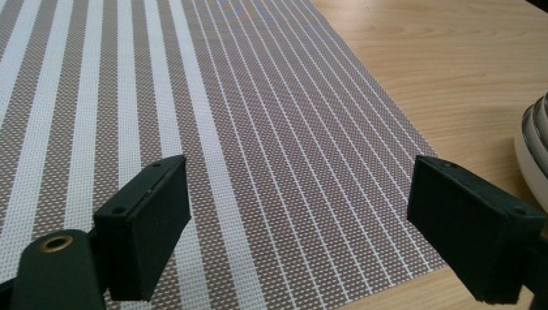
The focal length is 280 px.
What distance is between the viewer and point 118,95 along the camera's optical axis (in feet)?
0.59

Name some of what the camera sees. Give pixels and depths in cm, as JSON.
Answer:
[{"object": "plate", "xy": [535, 155], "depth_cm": 18.2}, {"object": "mat", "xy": [226, 129], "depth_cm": 18.0}]

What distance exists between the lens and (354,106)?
8.76 inches

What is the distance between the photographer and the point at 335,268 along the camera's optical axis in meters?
0.14

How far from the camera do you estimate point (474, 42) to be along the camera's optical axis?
1.176 ft

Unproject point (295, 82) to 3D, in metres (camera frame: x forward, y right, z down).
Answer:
(0.227, 0.017, -0.058)

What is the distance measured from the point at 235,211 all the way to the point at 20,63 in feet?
0.57

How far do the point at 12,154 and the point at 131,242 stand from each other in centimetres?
12.8

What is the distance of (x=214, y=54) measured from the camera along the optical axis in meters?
0.23

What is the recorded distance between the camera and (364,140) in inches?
7.88

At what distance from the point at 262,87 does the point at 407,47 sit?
0.20 metres

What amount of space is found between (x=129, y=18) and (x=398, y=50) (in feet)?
0.86

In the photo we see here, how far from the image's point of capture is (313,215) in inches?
6.04

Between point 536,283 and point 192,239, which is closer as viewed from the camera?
point 536,283

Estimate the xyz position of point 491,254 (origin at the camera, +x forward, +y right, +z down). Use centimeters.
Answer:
(6.6, 5.1, 2.3)

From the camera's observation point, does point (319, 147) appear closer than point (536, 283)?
No

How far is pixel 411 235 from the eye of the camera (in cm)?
15.7

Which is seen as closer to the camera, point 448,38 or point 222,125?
point 222,125
